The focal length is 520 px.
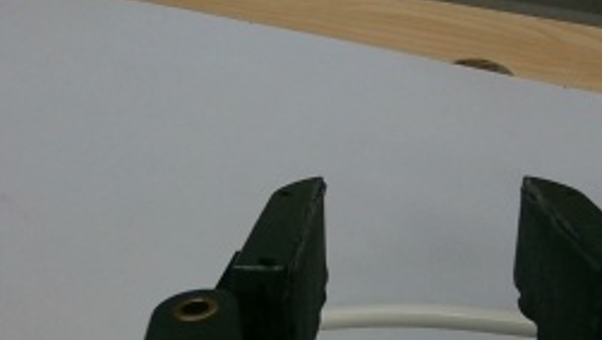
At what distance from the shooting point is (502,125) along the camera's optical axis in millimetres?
251

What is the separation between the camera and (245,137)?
0.278 metres

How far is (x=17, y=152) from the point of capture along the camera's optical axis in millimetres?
299

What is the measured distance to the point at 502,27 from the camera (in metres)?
0.347

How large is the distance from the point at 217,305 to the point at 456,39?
0.317 metres

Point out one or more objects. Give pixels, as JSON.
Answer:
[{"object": "cord", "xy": [423, 322]}]

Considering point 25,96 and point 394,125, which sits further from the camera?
point 25,96

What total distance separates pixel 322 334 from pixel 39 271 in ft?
0.420

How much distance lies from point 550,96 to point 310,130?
0.418 ft

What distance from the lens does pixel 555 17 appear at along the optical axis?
1420mm

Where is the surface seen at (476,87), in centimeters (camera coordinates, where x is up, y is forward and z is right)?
(4.5, 27.5, 9.6)

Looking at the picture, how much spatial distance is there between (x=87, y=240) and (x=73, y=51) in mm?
168

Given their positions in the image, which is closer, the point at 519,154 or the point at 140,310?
the point at 140,310

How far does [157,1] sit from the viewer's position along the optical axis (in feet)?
1.452

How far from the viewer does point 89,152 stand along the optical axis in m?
0.290

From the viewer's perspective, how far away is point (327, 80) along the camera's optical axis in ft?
0.983

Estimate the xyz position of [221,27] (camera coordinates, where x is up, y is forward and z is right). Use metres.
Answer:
(0.093, 0.355, -0.050)

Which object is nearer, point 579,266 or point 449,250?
point 579,266
